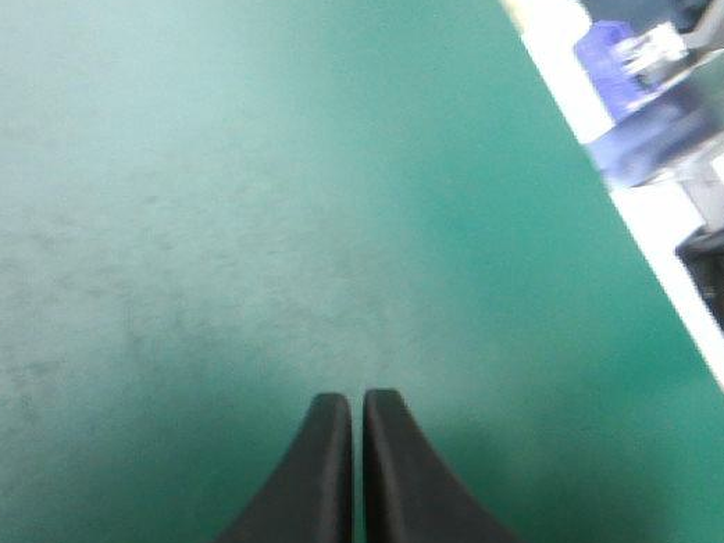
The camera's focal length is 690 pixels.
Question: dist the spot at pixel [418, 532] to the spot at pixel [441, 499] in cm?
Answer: 0.9 centimeters.

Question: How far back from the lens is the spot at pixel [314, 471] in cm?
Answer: 8.9 centimeters.

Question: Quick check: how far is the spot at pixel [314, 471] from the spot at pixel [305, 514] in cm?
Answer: 1.0 centimeters.

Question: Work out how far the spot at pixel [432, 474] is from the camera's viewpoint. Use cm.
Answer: 9.0 centimeters.

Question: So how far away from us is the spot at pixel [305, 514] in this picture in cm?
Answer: 7.9 centimeters.

